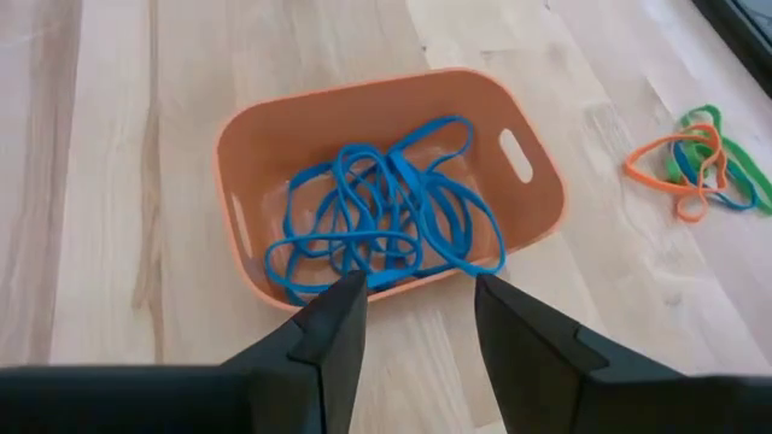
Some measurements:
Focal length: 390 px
Self-check: in my camera frame, up or down to aim at the orange basket at (287, 134)? Answer: Up.
Side of the orange basket at (287, 134) with respect to the end effector: left or right? Answer: Left.
Forward gap along the approach axis between gripper tips and the orange basket at (287, 134)? Measure in centimeters. Answer: 11.1 cm.
